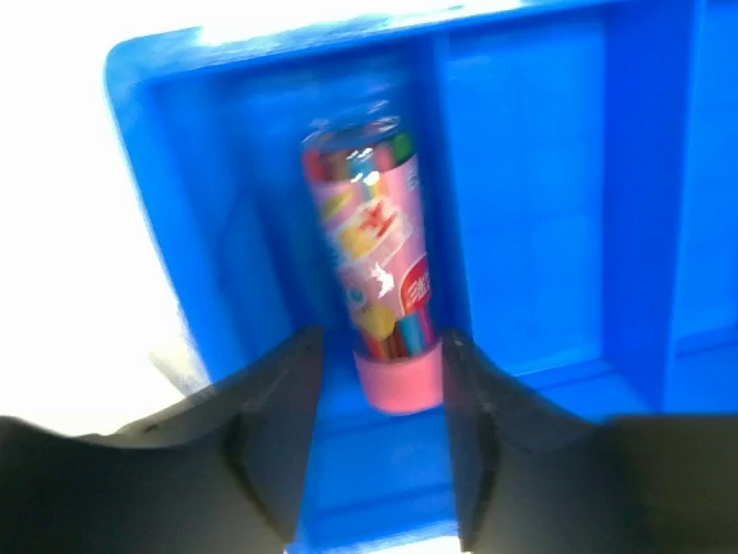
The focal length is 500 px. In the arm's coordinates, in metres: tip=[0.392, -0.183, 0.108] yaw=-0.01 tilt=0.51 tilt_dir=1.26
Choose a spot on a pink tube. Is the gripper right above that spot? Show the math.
Pink tube: at (369, 252)
Going straight down, the gripper lands at: (364, 273)
Gap right in the image ≈ 0.002 m
Gap up in the image ≈ 0.009 m
Image right, in the arm's axes = (cos(yaw), sin(yaw)) = (cos(-0.01), sin(-0.01)) = (1.000, -0.010)
Image up, in the arm's axes = (-sin(yaw), cos(yaw)) = (0.010, 1.000)
Move = gap right × image right + gap up × image up = 0.002 × (1.000, -0.010) + 0.009 × (0.010, 1.000) = (0.002, 0.009) m
Goal = tip + move = (0.392, -0.183) + (0.002, 0.009) = (0.394, -0.174) m
Length of the move = √(0.002² + 0.009²) = 0.009 m
Lined up (within 0.02 m)? 0.009 < 0.02, so yes
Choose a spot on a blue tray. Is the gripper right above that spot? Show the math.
Blue tray: at (141, 162)
Going straight down, the gripper lands at: (364, 273)
Gap right in the image ≈ -0.061 m
Gap up in the image ≈ 0.051 m
Image right, in the arm's axes = (cos(yaw), sin(yaw)) = (cos(-0.01), sin(-0.01)) = (1.000, -0.010)
Image up, in the arm's axes = (-sin(yaw), cos(yaw)) = (0.010, 1.000)
Move = gap right × image right + gap up × image up = -0.061 × (1.000, -0.010) + 0.051 × (0.010, 1.000) = (-0.060, 0.052) m
Goal = tip + move = (0.392, -0.183) + (-0.060, 0.052) = (0.332, -0.131) m
Length of the move = √((-0.060)² + 0.052²) = 0.079 m
Lined up (within 0.02 m)? 0.079 ≥ 0.02, so no
